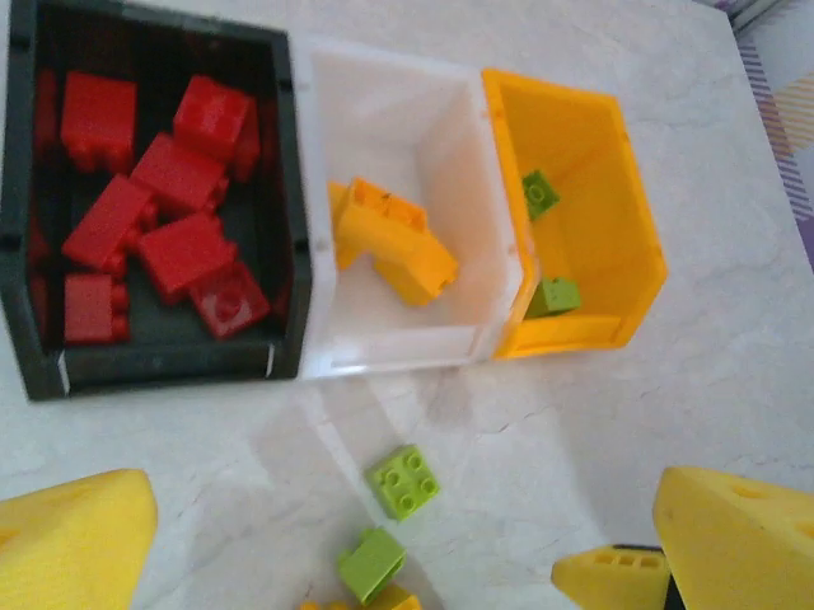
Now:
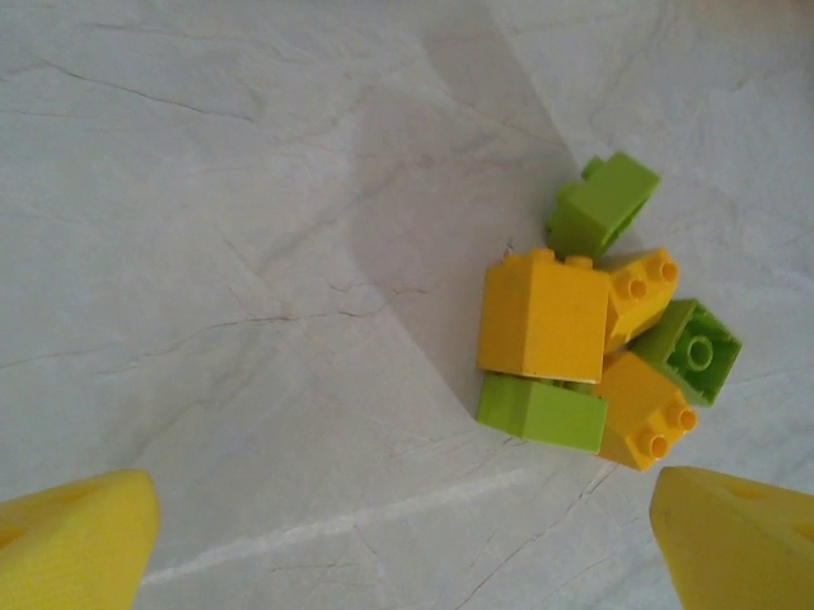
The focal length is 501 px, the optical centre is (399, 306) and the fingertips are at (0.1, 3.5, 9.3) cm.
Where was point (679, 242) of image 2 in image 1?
[453, 559]
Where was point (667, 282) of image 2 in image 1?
out of view
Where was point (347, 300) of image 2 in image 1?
out of view
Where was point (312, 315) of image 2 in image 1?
out of view
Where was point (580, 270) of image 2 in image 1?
out of view
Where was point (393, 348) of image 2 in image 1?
out of view
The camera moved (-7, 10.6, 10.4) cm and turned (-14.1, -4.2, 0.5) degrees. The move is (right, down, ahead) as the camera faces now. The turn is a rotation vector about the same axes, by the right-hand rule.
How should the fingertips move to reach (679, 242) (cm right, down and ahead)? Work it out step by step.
Match in image 1: (453, 559)
Lens distortion: small
With the camera's turn undone = (453, 559) rotated by (14.1, 4.2, -0.5) degrees = (486, 420)
Disparity in x = 486 - 679 = -193 px
Pixels from centre = 486 - 399 = 87 px
Depth = (focal length * move right - pixels from centre * move ahead) / disparity = (501 * (-7) - 87 * 10.4) / (-193) = (-3507 - 904.8) / (-193) = -4411.8 / (-193) = 22.9 cm
Right of the camera = (x - centre x) * depth / focal length = (679 - 399) * 22.9 / 501 = 12.8 cm
Down from the camera = (y - centre y) * depth / focal length = (242 - 306) * 22.9 / 501 = -2.9 cm
From the fingertips = (right, down, depth) - fingertips = (12.8, -2.9, 22.9) - (0.1, 3.5, 9.3) = (12.7, -6.4, 13.6) cm
Between the fingers? no
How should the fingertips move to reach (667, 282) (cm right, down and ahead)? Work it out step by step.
Match in image 1: out of view, so can't triangulate
Estimated depth: about 17.8 cm
Right of the camera = (x - centre x) * depth / focal length = (667 - 399) * 17.8 / 501 = 9.5 cm
Down from the camera = (y - centre y) * depth / focal length = (282 - 306) * 17.8 / 501 = -0.9 cm
From the fingertips = (right, down, depth) - fingertips = (9.5, -0.9, 17.8) - (0.1, 3.5, 9.3) = (9.4, -4.4, 8.5) cm
Between the fingers? no
